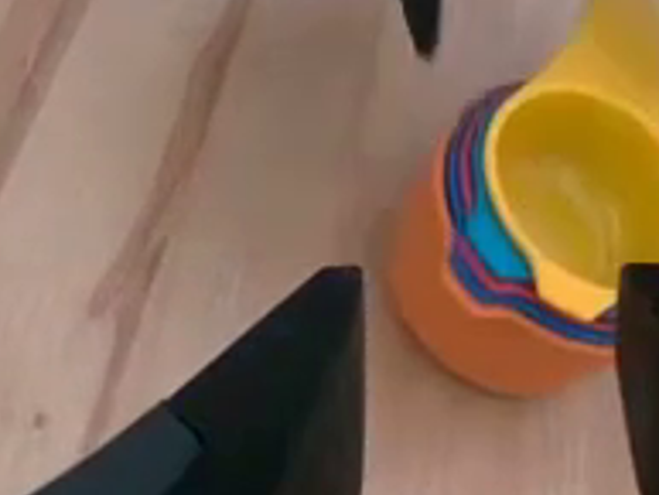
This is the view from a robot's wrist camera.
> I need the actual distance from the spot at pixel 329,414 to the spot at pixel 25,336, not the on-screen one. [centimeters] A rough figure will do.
I'd say 22 cm.
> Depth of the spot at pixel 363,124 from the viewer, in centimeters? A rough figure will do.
It's roughly 35 cm from the lens.
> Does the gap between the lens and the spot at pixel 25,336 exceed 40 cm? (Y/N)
N.
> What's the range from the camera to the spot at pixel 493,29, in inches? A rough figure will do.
Somewhere near 15 in.
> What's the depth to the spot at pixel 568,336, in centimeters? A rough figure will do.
Its depth is about 28 cm.
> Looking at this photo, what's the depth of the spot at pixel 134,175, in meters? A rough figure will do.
Close to 0.32 m.
